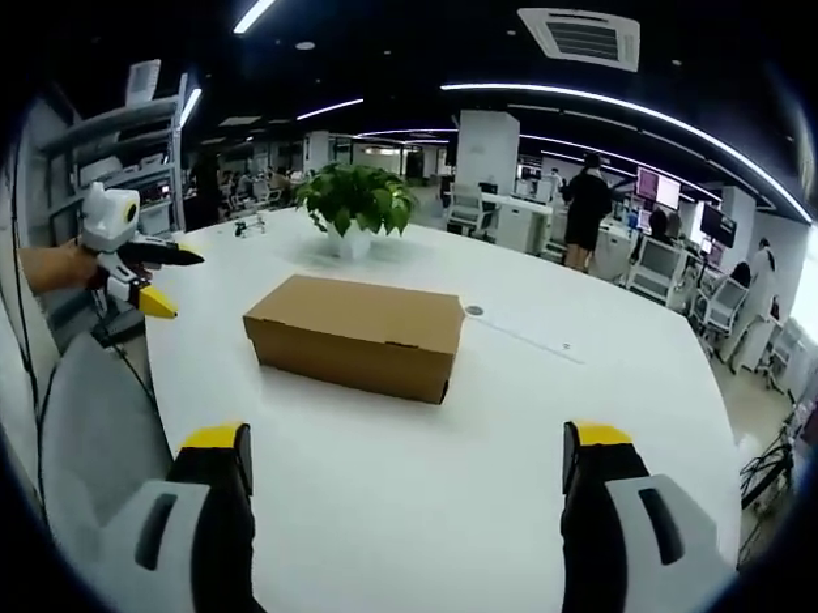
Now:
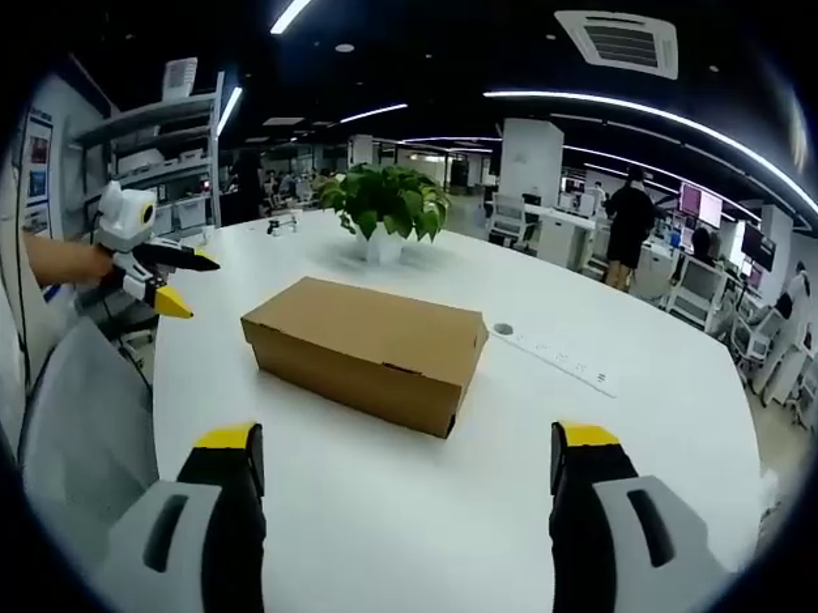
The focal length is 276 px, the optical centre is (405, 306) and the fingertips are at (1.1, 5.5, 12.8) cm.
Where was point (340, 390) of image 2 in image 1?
[339, 372]
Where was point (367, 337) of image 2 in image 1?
[364, 323]
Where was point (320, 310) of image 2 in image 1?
[317, 303]
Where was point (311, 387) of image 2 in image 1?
[311, 373]
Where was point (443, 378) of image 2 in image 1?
[438, 350]
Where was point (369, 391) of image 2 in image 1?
[367, 370]
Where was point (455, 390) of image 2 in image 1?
[449, 358]
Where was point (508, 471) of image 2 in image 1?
[497, 426]
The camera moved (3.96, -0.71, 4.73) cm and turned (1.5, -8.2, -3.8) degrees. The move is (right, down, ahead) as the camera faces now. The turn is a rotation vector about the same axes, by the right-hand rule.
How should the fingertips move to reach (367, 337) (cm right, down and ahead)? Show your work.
Same point in image 1: (364, 323)
Lens distortion: small
With the camera's turn undone = (364, 323) rotated by (-1.5, 8.2, 3.8) degrees = (402, 329)
Shift in x = 402 - 367 = 35 px
Pixels from centre = 402 - 405 = -3 px
Depth = (focal length × move right - pixels from centre × move ahead) / shift = (276 × 3.96 - (-3) × 4.73) / 35 = (1092.96 - (-14.19)) / 35 = 1107.15 / 35 = 31.6 cm
Right of the camera ≈ -4.4 cm
Down from the camera ≈ 3.7 cm
Offset = (right, down, depth) - fingertips = (-4.4, 3.7, 31.6) - (1.1, 5.5, 12.8) = (-5.5, -1.8, 18.8) cm
Between the fingers? no
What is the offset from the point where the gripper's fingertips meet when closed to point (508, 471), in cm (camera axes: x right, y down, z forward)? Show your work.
Same point in image 1: (497, 426)
Lens distortion: too large to triangulate
Estimated depth ≈ 24.4 cm
Right of the camera ≈ 11.2 cm
Down from the camera ≈ 17.9 cm
Offset = (right, down, depth) - fingertips = (11.2, 17.9, 24.4) - (1.1, 5.5, 12.8) = (10.1, 12.4, 11.6) cm
Between the fingers? no
